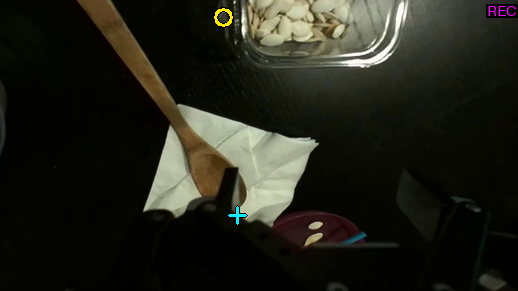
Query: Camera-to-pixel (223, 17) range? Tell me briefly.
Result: About 26.0 cm.
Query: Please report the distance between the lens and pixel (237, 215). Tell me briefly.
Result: Somewhere near 10.8 cm.
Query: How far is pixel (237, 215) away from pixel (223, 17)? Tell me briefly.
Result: Close to 20.7 cm.
